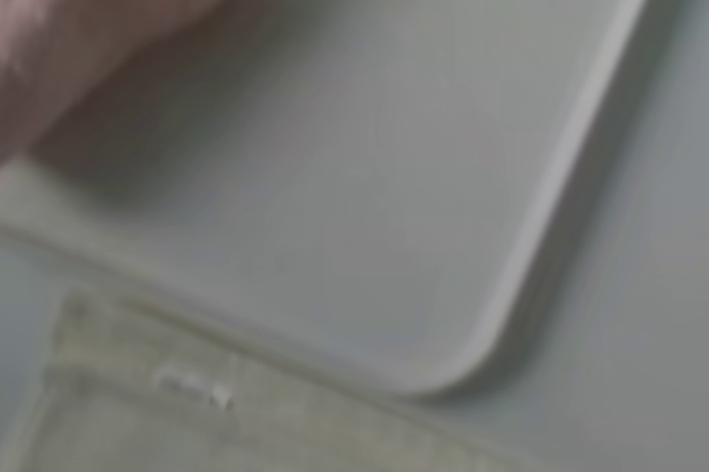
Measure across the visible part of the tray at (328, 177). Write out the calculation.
Actual span ~ 15.5 cm
Edges: (160, 47), (555, 216)
Span in pixels = sqrt((555 - 160)**2 + (216 - 47)**2) = 430 px
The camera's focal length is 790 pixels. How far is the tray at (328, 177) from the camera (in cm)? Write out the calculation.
Depth = focal length * actual span / span in pixels = 790 * 15.5 / 430 = 28.5 cm
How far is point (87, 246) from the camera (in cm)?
28.8
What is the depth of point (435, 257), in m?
0.28
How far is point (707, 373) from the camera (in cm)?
27.1
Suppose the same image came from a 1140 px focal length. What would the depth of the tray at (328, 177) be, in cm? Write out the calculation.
Depth = focal length * actual span / span in pixels = 1140 * 15.5 / 430 = 41.1 cm
